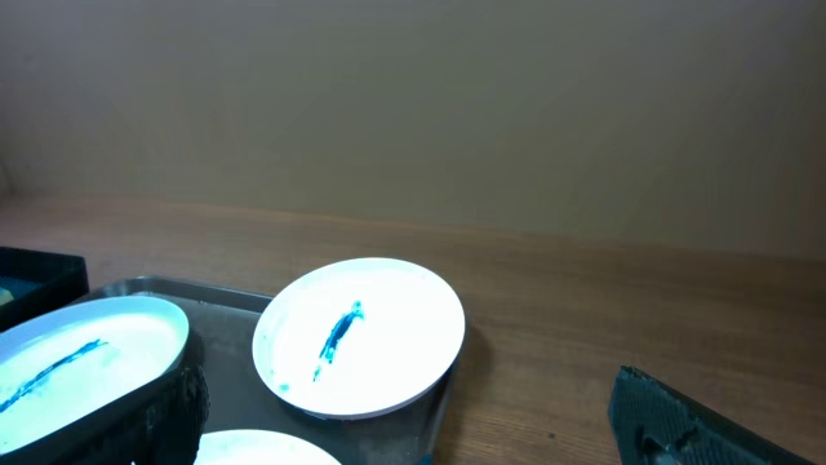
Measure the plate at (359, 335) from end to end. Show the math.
True size ≈ 17.7 cm
Edges: (253, 339), (462, 339)
Size in the image = 462 - 253 = 209 px
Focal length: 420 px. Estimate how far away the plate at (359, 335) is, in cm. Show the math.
Depth = focal length × true size / size in the image = 420 × 17.7 / 209 = 35.6 cm
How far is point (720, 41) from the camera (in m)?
0.46
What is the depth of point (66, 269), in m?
0.46
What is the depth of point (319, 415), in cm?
29.3
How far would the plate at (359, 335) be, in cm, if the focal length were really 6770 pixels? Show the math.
Depth = focal length × true size / size in the image = 6770 × 17.7 / 209 = 573.3 cm
